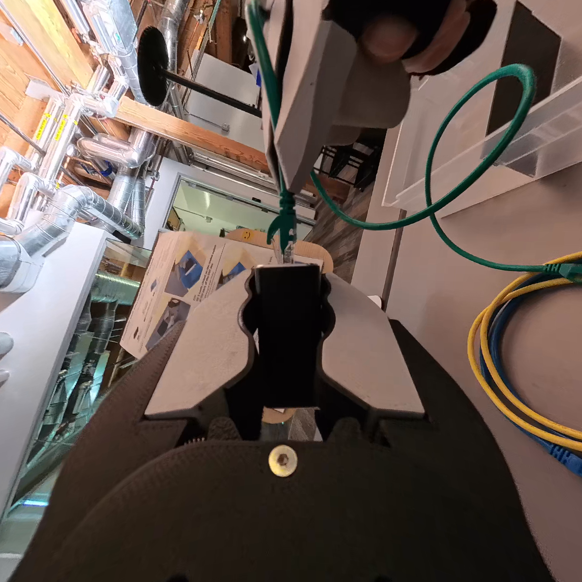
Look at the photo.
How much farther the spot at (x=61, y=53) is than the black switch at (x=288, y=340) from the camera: 191.8 centimetres.
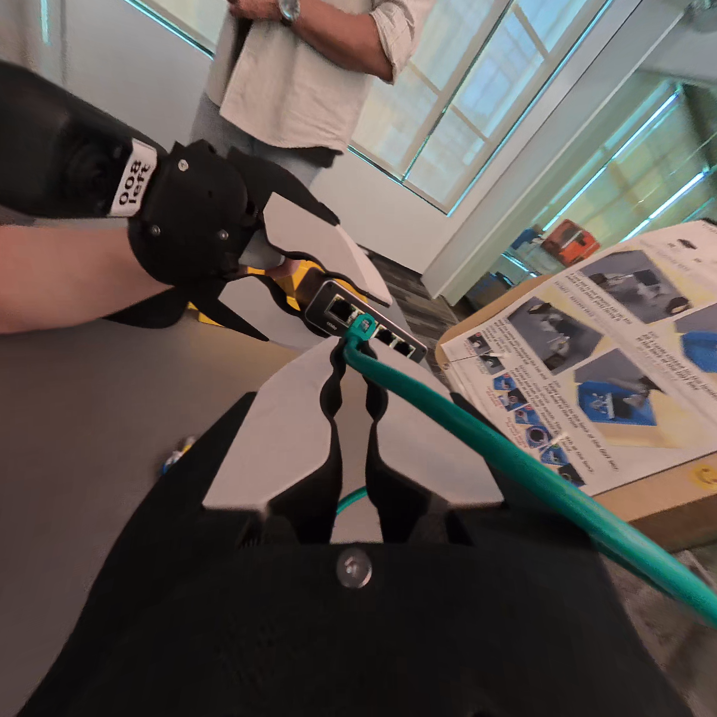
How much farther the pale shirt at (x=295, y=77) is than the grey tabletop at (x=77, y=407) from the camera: 56.2 centimetres.
